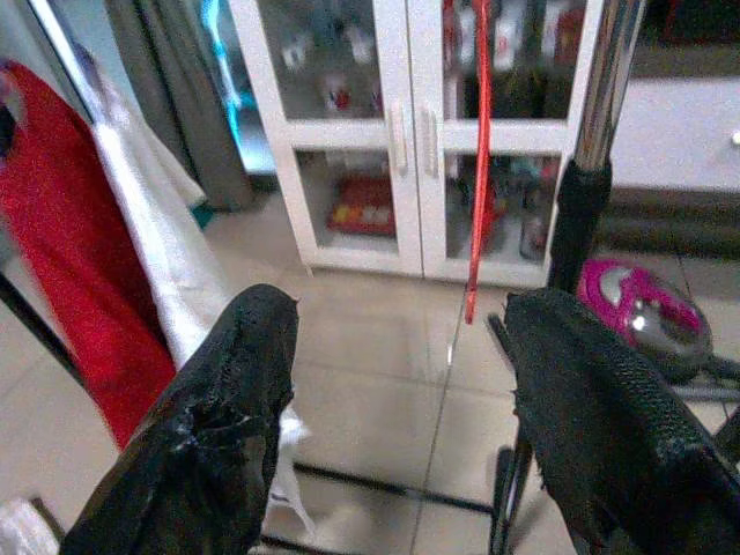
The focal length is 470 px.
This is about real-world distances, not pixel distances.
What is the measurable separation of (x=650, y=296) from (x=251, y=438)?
103.9 centimetres

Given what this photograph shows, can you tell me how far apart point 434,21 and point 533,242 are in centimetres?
55.3

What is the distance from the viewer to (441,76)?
89.5 centimetres

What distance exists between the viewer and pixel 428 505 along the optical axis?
85.9cm

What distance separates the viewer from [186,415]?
0.202 ft

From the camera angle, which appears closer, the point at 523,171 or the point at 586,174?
the point at 586,174

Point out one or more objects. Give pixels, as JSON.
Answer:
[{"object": "red hanger", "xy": [481, 162]}]

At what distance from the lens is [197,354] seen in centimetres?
7.3

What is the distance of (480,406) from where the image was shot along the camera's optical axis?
3.241 ft

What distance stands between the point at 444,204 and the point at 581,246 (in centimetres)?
78.2

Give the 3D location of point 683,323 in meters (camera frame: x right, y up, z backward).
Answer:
(0.612, -0.100, -0.908)

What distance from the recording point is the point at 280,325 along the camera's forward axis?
8.7 cm

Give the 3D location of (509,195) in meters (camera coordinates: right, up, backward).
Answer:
(0.326, 0.177, -1.095)

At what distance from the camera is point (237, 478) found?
64 millimetres

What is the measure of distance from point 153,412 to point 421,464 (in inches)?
36.57

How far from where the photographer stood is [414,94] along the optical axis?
3.054ft
